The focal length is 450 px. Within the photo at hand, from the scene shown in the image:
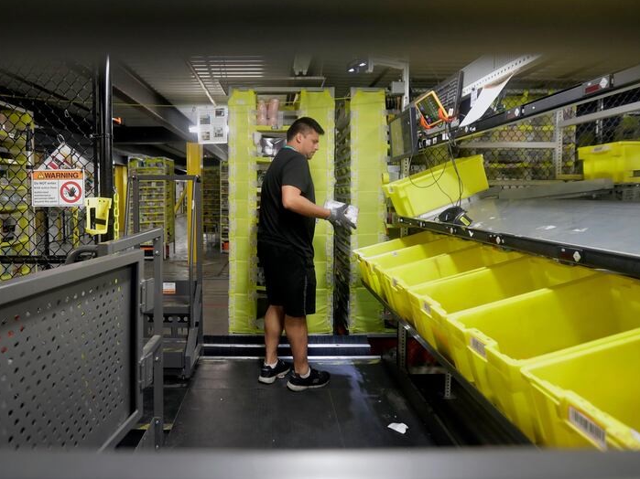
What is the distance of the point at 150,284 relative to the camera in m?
1.82

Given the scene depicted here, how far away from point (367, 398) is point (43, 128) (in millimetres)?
6762

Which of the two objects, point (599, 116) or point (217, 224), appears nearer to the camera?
point (599, 116)

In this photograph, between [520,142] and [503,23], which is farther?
[520,142]

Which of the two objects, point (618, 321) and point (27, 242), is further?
point (27, 242)

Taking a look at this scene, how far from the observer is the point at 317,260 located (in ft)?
14.8

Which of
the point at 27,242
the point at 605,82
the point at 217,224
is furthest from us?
the point at 217,224

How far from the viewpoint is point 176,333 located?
4.18m

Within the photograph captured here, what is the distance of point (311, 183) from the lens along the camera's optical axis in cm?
360

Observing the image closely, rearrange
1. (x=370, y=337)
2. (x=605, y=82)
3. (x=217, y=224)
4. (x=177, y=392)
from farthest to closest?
(x=217, y=224), (x=370, y=337), (x=177, y=392), (x=605, y=82)

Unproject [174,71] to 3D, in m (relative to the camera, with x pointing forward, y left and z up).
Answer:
(5.88, 1.92, 2.21)

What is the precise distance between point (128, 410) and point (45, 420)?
1.74 feet

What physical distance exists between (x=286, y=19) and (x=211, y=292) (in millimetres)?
7834

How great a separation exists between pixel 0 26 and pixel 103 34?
0.09 meters

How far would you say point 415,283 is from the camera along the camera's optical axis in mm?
3070

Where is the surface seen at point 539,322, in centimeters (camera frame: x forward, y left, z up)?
(188, -92, -35)

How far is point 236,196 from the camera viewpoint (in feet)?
14.7

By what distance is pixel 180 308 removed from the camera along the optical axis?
13.3ft

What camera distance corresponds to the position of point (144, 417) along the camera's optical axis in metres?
3.21

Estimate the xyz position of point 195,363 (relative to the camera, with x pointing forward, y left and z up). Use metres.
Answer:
(4.14, 1.16, -1.16)

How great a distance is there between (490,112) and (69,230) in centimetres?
1068

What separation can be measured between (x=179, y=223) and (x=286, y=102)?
2201 cm

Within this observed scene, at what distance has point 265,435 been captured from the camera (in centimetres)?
295
